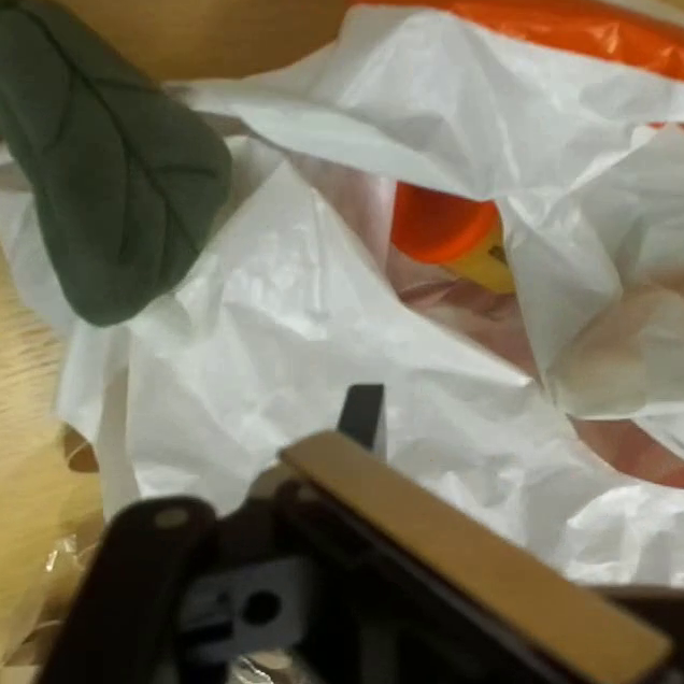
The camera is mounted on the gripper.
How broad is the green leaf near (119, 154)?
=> About 4.5 cm
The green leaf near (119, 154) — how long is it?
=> About 7.5 cm
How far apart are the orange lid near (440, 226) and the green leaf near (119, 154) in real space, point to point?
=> About 12.1 cm
